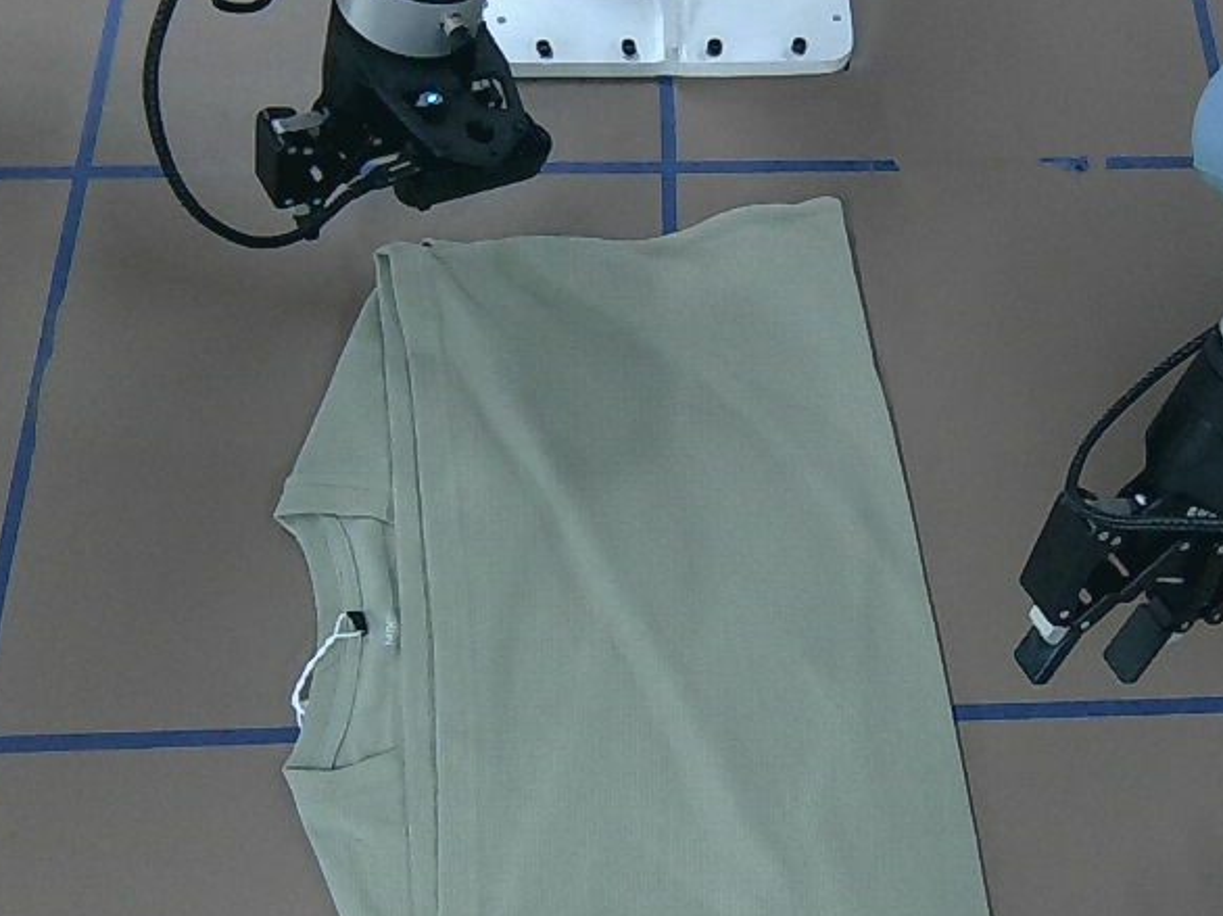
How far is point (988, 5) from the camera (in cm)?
107.2
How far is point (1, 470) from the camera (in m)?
0.880
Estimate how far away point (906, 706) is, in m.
0.831
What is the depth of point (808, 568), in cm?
86.3
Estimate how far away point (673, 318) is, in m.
0.923
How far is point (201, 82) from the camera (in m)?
1.011
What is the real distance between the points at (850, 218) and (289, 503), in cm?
41.3
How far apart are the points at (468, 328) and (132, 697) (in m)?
0.300
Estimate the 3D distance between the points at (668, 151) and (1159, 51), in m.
0.374
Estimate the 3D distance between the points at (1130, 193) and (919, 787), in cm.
46.1
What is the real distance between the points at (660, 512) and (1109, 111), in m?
0.453
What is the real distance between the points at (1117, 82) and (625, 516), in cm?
50.1
